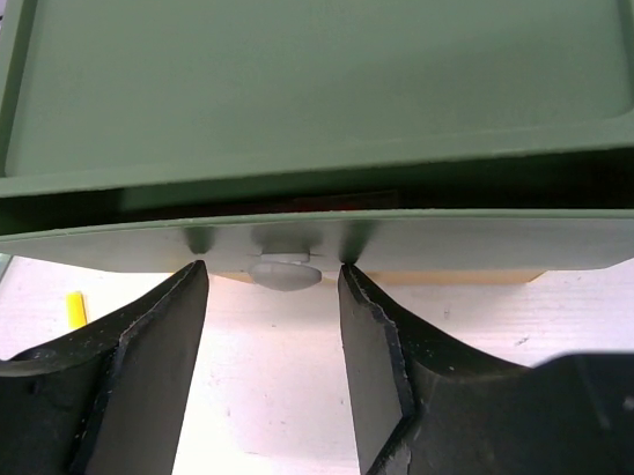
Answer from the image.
**Relative to the gripper, how far over to the left or right is the yellow cap?**
Left: 176 mm.

**Moving forward 140 mm along where it's aimed, does the hand stay short of the yellow cap? Reply YES or NO.**
NO.

